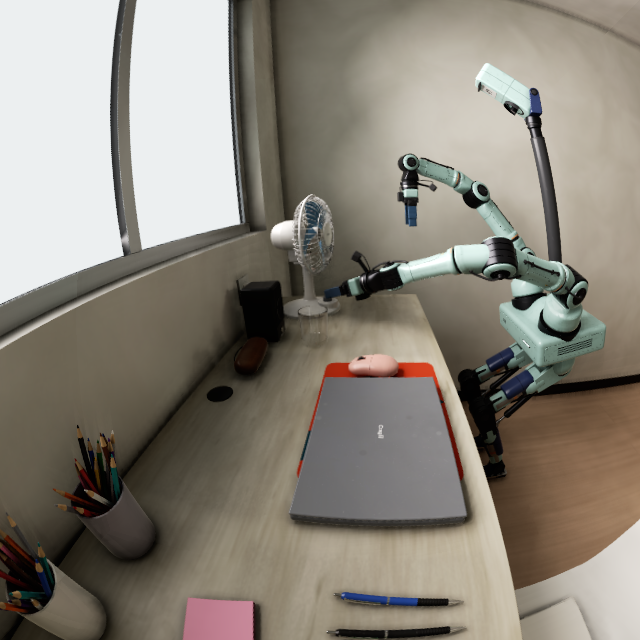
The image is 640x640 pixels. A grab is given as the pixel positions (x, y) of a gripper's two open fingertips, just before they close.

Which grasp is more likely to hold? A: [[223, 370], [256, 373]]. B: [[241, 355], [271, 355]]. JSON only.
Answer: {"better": "B", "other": "off_balance"}

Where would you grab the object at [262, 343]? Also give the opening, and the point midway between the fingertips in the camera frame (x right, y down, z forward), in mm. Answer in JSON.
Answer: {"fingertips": [[232, 369], [268, 361]], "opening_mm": 90, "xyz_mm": [-168, 110, 731]}

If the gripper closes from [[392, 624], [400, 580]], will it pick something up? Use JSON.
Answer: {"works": true}

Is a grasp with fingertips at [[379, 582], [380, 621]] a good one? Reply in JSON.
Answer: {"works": true}

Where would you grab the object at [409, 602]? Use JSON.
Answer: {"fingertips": [[397, 615], [400, 589]]}

